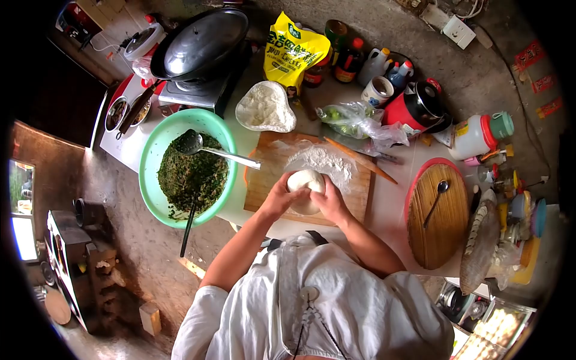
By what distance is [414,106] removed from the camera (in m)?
0.442

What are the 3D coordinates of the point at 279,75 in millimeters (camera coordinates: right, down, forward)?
(-40, -323, 526)

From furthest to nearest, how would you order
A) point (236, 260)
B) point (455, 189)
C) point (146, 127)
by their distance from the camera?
point (146, 127), point (455, 189), point (236, 260)

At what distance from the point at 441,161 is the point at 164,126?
0.985 m

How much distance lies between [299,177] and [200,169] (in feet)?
1.174

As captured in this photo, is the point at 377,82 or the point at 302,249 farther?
the point at 377,82

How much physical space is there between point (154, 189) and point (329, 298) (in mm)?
624

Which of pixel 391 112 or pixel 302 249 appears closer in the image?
pixel 302 249

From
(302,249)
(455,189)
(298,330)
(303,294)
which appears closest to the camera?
(298,330)

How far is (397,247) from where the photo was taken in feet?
1.916

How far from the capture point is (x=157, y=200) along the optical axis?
496 millimetres

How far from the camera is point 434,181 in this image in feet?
1.565

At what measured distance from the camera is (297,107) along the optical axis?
0.621 metres

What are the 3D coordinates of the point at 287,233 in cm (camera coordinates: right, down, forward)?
(-1.4, 18.4, 56.2)

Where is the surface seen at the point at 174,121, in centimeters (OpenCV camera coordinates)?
(-39.5, -18.3, 51.2)

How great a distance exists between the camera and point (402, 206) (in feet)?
1.937

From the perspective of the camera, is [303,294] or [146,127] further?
[146,127]

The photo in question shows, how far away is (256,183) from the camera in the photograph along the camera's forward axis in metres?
0.584

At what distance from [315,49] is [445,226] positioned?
702 mm

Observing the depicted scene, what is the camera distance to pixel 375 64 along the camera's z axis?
1.676ft

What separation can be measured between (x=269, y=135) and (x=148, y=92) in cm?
42.3

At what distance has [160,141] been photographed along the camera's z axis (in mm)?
523

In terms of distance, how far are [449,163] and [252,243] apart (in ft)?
2.360
